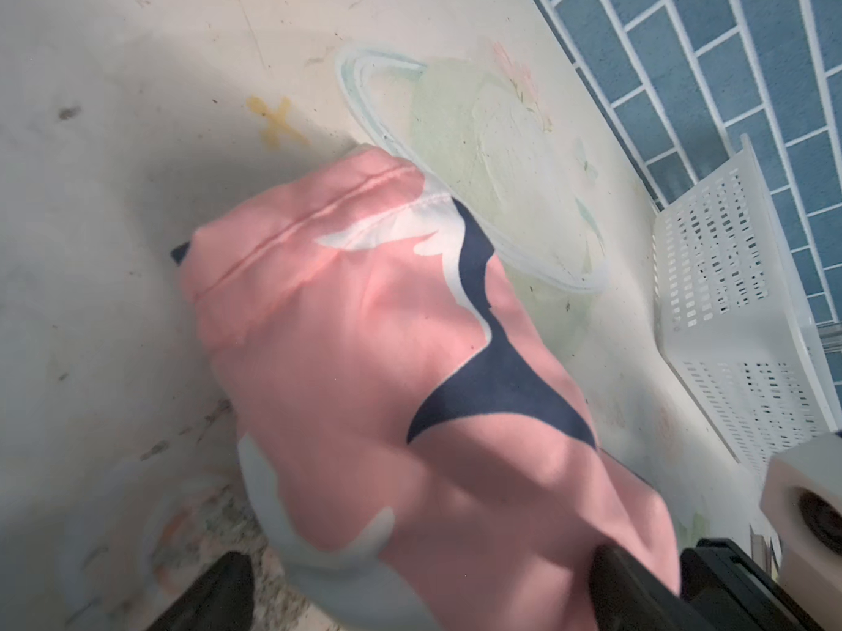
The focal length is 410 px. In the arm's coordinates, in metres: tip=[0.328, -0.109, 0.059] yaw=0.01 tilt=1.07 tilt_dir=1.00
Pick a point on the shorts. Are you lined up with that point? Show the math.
Shorts: at (390, 374)
Where the gripper would land, going straight down: (426, 545)
Error right in the image ≈ -0.022 m
Error up in the image ≈ 0.032 m
Image right, in the arm's axes = (cos(yaw), sin(yaw)) = (cos(0.01), sin(0.01)) = (1.000, 0.010)
Image up, in the arm's axes = (-sin(yaw), cos(yaw)) = (-0.010, 1.000)
Move = error right * image right + error up * image up = -0.022 * (1.000, 0.010) + 0.032 * (-0.010, 1.000) = (-0.022, 0.032) m
Target = tip + move = (0.328, -0.109) + (-0.022, 0.032) = (0.306, -0.077) m
Distance to move = sqrt((-0.022)^2 + 0.032^2) = 0.039 m
Lined up (within 0.02 m)? 0.039 >= 0.02, so no
